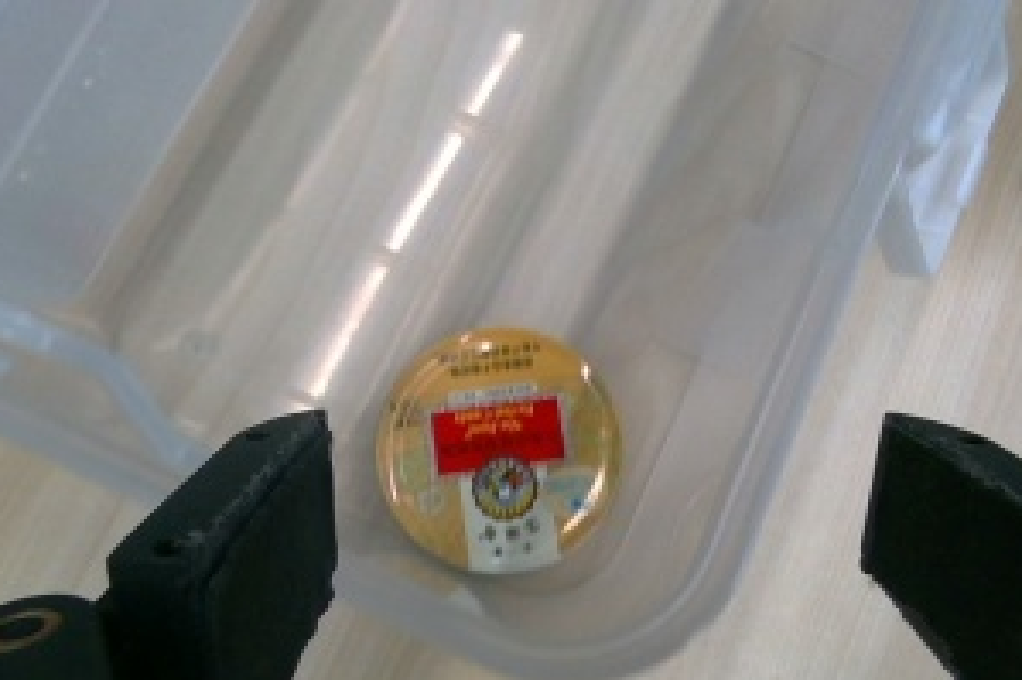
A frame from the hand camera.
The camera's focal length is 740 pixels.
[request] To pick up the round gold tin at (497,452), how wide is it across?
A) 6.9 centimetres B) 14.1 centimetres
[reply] A) 6.9 centimetres
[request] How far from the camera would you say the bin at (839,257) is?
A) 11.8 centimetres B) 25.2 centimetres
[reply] B) 25.2 centimetres
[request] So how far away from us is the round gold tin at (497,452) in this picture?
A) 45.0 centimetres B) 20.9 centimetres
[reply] B) 20.9 centimetres
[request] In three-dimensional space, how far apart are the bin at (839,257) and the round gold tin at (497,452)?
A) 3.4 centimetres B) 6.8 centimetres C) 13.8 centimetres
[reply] C) 13.8 centimetres
